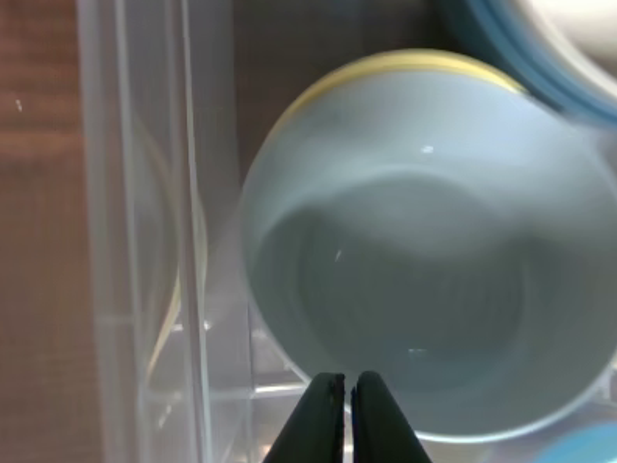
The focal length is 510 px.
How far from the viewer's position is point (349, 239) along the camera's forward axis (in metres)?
0.216

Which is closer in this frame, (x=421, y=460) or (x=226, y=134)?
(x=421, y=460)

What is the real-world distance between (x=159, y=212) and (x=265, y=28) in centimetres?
9.4

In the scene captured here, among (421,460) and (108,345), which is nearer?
(421,460)

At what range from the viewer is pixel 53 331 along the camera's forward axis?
0.734 ft

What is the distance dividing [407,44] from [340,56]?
3.2 centimetres

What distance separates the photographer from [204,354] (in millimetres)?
228

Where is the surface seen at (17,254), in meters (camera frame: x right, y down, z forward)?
(-0.123, 0.010, 0.221)

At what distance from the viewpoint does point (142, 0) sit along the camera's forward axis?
220mm

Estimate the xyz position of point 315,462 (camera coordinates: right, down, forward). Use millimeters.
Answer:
(1, 28, 63)

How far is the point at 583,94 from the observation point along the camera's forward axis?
15.0cm

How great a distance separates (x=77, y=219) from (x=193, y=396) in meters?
0.093

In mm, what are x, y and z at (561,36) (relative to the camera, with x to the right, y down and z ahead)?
(72, -55, 138)

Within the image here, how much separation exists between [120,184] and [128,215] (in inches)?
0.55

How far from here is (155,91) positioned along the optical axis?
0.222m

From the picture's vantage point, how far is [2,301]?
0.727 feet

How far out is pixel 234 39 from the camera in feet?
0.734

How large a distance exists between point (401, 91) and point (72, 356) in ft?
0.578

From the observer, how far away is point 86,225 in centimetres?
22.3

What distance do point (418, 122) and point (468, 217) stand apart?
4.8 centimetres

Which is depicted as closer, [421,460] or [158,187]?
[421,460]
